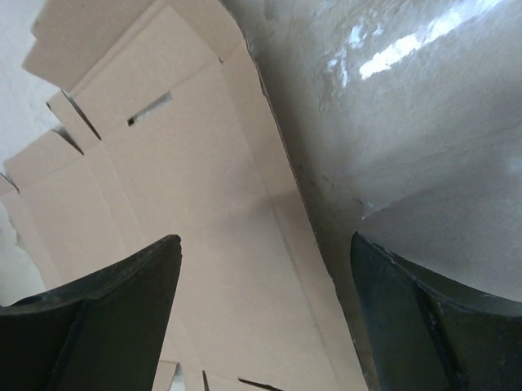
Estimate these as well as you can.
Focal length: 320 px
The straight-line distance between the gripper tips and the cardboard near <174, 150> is 0.085 metres.
